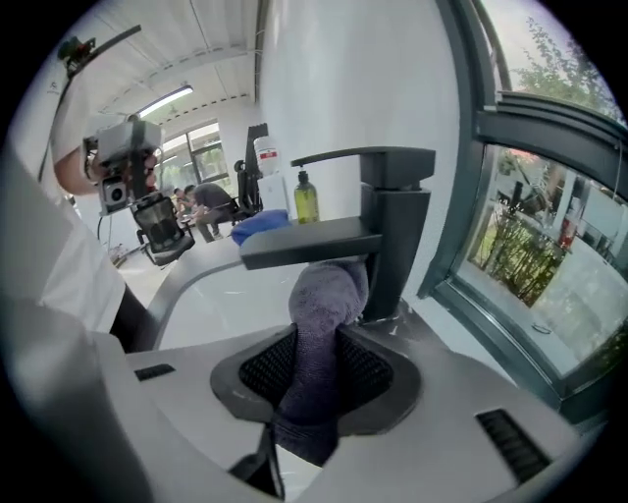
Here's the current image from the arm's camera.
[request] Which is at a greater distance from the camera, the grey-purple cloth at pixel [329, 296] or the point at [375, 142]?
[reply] The point at [375, 142]
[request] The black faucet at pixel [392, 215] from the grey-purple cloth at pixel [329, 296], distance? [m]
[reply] 0.072 m
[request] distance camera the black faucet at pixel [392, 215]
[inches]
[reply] 3.7 in
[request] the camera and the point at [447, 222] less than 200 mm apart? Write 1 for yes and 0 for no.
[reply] 0
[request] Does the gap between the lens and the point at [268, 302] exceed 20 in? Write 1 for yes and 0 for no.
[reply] 0
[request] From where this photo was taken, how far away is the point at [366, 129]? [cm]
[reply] 27.1 cm
